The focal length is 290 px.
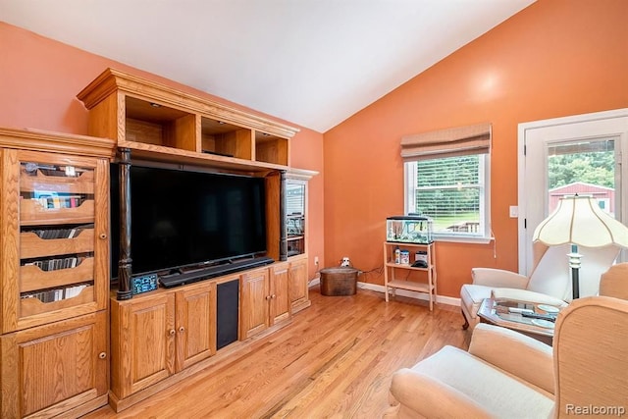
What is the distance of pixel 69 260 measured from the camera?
1.76 meters

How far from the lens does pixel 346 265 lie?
14.2ft

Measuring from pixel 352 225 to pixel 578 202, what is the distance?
115 inches

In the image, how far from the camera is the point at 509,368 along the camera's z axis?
1.48m

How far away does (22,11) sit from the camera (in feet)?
5.95

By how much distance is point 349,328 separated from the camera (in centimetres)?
299

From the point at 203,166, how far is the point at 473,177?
309 centimetres

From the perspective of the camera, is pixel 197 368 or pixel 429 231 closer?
pixel 197 368

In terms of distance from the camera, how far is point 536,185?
3.10 metres

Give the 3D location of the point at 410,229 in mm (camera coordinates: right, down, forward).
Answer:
(1255, 255, 3770)

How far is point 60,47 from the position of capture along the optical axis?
206 centimetres

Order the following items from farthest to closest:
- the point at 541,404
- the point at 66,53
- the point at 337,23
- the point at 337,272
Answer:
the point at 337,272 > the point at 337,23 > the point at 66,53 > the point at 541,404

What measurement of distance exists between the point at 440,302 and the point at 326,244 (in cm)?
182

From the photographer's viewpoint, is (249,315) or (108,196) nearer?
(108,196)

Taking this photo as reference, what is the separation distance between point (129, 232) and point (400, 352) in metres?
2.32

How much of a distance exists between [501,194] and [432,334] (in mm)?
1757

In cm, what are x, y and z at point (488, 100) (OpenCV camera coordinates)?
(200, -125, 333)

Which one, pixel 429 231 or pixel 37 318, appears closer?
pixel 37 318

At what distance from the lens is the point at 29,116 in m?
1.94

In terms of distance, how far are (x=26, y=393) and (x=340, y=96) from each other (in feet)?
12.6

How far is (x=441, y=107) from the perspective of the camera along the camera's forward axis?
3.63m

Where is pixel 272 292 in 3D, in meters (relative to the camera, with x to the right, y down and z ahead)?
(-0.42, 0.84, 2.91)

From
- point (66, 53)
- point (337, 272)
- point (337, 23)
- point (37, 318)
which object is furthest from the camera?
point (337, 272)
